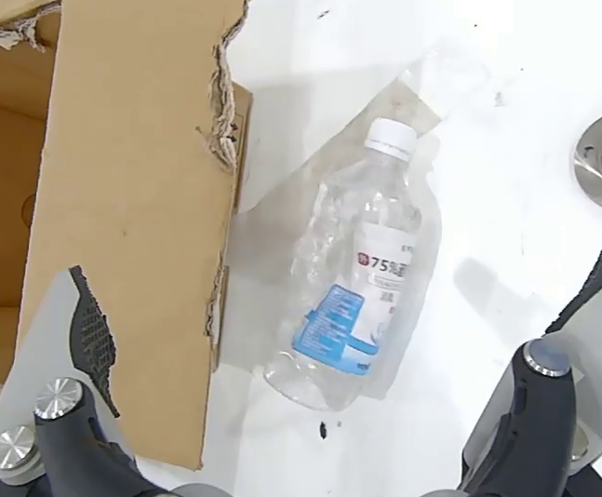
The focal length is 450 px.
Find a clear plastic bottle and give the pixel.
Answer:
(366, 253)

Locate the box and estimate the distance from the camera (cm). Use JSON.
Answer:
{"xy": [129, 140], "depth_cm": 22.7}

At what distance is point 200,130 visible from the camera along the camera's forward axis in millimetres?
211

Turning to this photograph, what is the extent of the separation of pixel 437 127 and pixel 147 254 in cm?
19.5

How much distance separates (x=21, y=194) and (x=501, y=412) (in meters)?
0.579

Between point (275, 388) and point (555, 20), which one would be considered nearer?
point (555, 20)

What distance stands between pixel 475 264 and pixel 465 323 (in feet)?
0.121

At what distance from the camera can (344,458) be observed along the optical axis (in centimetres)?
31.2

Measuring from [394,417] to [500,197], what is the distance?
0.156m

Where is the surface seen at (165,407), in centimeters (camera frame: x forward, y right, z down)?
(21.7, -6.5, 7.4)

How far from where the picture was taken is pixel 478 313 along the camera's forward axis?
0.269m

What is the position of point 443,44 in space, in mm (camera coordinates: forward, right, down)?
(292, 92, -138)

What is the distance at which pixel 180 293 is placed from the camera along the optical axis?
214 mm

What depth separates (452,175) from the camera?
0.930 feet

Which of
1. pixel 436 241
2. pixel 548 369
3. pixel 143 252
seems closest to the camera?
pixel 548 369

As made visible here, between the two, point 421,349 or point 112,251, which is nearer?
point 112,251

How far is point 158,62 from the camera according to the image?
0.220 metres

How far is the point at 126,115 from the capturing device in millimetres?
228

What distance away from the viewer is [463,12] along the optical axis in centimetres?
28.5
